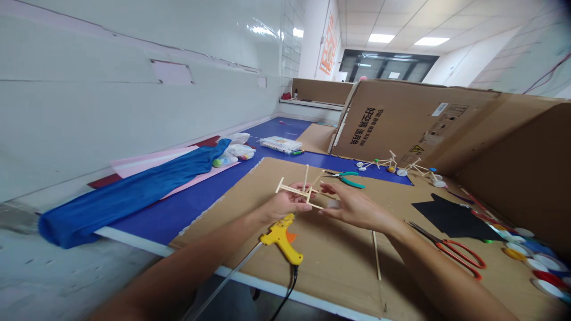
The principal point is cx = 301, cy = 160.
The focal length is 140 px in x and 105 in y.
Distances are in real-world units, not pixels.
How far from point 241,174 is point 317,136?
2.168 ft

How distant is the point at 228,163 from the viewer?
583mm

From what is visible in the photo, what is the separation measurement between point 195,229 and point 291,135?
80.1 cm

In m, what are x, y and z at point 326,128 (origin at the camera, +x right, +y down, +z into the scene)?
(0.219, -0.372, 1.214)

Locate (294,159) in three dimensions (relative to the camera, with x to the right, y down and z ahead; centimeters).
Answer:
(-3.8, -1.0, 74.0)

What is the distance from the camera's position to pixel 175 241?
1.036 feet

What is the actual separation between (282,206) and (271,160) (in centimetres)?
36.8

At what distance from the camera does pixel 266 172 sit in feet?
1.803

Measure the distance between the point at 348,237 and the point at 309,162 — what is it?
0.454 metres

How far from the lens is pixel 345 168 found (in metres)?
0.688

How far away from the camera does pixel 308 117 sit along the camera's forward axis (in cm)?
139.0

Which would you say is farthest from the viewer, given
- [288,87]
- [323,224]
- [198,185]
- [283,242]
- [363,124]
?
[288,87]

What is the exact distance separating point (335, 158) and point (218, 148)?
57.0cm

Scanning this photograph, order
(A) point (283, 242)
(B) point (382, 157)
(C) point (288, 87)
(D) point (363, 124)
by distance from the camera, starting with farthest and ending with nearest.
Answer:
(C) point (288, 87)
(B) point (382, 157)
(D) point (363, 124)
(A) point (283, 242)

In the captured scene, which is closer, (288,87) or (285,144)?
(285,144)

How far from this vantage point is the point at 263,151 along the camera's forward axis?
75.4cm

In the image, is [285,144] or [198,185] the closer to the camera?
[198,185]

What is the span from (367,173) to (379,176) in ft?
0.178

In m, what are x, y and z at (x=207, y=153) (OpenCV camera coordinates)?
(-0.439, -0.042, 0.650)

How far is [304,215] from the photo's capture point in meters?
0.394

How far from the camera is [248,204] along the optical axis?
1.378 ft

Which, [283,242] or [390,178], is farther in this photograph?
[390,178]

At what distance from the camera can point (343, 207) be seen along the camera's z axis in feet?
0.868
